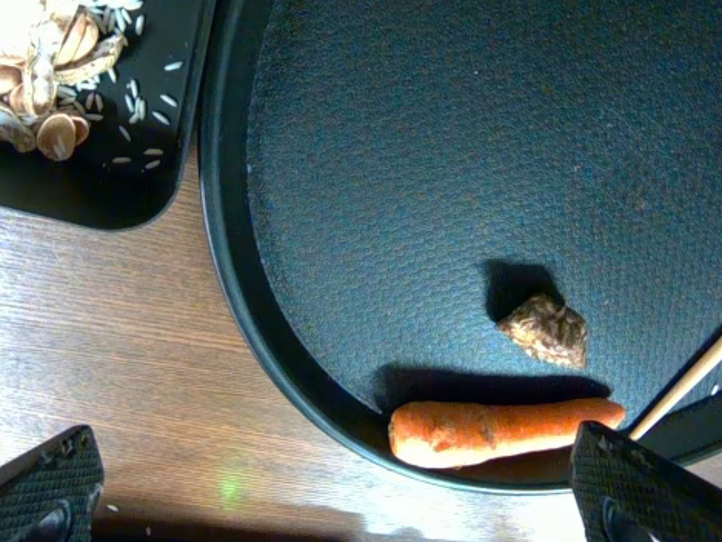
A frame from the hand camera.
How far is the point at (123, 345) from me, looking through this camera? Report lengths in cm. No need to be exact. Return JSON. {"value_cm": 24}
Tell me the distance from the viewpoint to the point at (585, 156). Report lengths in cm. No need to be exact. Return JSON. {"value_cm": 22}
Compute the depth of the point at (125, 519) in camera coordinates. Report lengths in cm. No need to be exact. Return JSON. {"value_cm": 29}
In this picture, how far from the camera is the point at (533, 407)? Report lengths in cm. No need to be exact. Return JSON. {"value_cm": 28}
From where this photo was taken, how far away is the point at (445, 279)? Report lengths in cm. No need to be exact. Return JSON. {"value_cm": 24}
